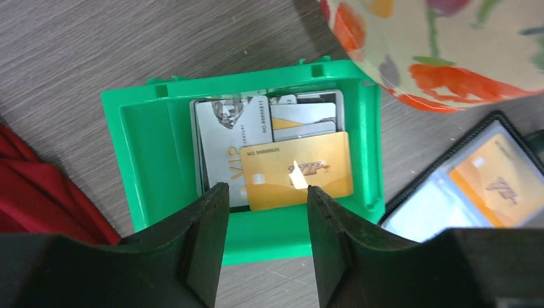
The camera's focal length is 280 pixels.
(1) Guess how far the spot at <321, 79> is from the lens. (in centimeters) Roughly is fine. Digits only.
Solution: 16
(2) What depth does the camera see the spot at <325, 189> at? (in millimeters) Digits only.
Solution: 225
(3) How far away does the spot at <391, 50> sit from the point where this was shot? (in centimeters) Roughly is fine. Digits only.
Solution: 12
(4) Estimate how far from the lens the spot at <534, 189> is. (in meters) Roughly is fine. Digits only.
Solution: 0.24
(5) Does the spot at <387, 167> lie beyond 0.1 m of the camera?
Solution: yes
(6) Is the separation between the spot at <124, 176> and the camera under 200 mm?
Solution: yes
